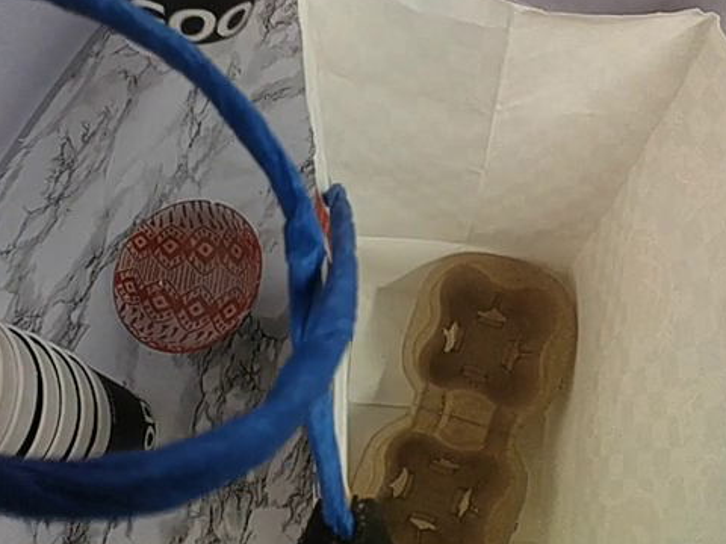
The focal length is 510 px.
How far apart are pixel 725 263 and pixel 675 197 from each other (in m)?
0.048

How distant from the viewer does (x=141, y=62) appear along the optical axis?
515 millimetres

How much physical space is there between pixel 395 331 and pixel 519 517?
0.155m

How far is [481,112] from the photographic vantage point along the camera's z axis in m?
0.222

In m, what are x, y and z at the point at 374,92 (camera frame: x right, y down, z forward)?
(0.005, -0.078, 0.213)

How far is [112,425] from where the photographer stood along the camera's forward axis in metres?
0.279

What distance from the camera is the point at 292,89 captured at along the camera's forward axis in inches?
18.78

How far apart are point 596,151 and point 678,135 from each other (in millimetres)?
47

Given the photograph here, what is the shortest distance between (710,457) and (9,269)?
1.844ft

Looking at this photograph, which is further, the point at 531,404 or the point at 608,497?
the point at 531,404

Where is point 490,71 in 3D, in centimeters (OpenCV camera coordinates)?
(5.5, -8.5, 20.2)

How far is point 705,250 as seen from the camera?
178 millimetres

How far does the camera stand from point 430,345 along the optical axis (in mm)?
325

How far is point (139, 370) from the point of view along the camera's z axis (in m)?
0.383

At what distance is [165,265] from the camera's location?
15.49 inches

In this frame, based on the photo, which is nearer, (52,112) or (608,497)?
(608,497)

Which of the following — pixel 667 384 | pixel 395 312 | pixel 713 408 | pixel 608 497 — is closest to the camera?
pixel 713 408

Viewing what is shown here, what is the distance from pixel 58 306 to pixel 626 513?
461 millimetres

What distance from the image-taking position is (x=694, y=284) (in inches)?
7.26

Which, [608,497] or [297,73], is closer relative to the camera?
[608,497]

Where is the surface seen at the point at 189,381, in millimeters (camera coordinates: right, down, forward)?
(-135, 86, 378)

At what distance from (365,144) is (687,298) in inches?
6.53

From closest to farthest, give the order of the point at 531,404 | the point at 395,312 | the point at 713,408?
1. the point at 713,408
2. the point at 531,404
3. the point at 395,312
